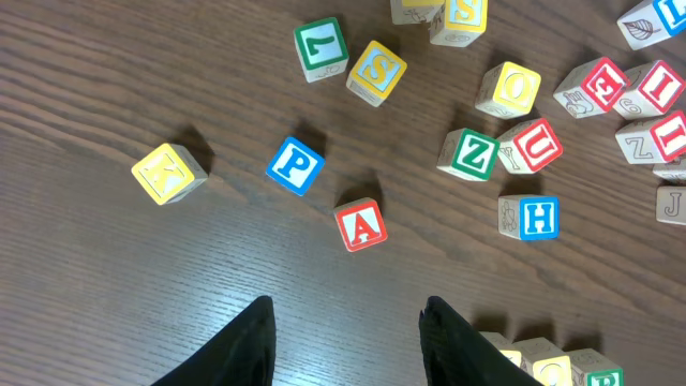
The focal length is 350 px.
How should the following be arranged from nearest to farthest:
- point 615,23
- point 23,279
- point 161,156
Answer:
point 161,156 < point 23,279 < point 615,23

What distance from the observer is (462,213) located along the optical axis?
278 millimetres

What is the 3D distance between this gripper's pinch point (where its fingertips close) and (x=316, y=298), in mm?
183

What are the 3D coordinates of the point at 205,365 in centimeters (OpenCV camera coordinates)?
(-2.5, 3.1, 6.2)

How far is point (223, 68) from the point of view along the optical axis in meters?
0.255

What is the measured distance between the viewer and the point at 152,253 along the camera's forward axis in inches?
10.14

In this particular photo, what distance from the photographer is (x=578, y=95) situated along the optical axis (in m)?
0.257

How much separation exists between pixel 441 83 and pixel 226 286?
0.746 ft

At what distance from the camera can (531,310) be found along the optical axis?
28.8cm

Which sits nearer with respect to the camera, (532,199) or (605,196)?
(532,199)

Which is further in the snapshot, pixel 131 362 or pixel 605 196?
pixel 605 196

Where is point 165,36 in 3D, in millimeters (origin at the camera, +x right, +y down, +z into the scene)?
(-130, -114, 251)

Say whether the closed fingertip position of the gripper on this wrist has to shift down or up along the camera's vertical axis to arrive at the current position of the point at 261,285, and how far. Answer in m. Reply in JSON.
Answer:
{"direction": "down", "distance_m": 0.037}

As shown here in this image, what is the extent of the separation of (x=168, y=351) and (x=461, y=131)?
0.272 metres

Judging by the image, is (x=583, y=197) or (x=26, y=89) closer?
(x=26, y=89)

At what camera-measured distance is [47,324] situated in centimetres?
25.3

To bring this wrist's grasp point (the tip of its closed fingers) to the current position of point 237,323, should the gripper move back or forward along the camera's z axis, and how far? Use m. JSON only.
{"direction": "back", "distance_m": 0.017}

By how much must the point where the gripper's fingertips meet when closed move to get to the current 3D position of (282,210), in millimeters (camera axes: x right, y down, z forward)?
(-47, -21, 169)

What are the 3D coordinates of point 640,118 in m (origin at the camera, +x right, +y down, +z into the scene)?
(0.235, -0.060, 0.275)

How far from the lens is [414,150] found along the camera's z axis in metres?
0.271

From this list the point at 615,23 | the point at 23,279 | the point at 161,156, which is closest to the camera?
the point at 161,156

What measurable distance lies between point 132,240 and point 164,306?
0.054m

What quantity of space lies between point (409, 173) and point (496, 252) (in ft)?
0.319

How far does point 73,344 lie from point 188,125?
0.601ft

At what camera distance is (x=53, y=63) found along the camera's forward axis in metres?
0.244

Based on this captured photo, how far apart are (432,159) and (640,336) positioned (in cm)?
24.1

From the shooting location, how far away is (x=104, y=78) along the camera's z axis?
0.248 metres
